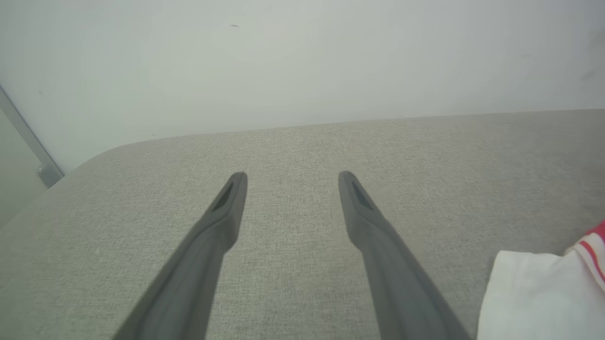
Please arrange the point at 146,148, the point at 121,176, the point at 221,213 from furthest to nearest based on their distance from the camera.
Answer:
1. the point at 146,148
2. the point at 121,176
3. the point at 221,213

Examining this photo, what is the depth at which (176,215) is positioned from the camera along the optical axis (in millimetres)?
242

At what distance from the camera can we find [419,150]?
1.006ft

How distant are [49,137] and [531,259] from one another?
3.227 ft

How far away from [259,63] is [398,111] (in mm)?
355

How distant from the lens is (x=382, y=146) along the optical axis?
323 millimetres

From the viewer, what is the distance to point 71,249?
219 millimetres

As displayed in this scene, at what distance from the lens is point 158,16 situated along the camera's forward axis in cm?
45.6

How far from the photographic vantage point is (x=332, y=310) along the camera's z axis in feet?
0.518

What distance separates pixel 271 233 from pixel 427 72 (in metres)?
0.528

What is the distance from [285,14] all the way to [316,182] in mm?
380

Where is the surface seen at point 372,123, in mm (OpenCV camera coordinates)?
(128, -70, 409)

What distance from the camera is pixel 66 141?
610 millimetres

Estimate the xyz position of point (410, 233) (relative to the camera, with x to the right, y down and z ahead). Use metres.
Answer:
(0.097, 0.061, 0.200)

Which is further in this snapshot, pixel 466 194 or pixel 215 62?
pixel 215 62

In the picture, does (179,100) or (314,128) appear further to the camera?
(179,100)

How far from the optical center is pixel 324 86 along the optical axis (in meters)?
0.541

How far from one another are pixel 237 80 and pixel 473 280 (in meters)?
0.533

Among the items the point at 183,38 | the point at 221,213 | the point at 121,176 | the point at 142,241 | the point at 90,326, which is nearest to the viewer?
the point at 221,213

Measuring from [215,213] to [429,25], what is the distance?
1.919 ft

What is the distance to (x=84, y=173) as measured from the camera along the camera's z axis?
13.78 inches

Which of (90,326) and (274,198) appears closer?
(90,326)

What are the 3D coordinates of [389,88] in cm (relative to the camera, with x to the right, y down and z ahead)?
(21.2, -17.9, 54.7)
